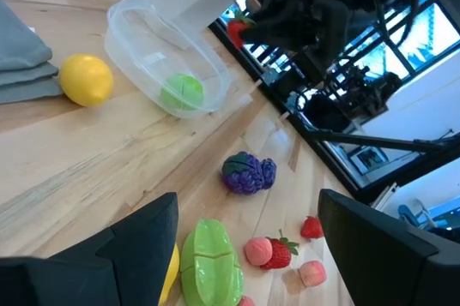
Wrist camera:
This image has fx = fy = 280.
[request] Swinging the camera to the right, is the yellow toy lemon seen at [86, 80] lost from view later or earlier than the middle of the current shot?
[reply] Earlier
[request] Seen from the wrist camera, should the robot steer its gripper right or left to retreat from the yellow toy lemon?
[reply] Right
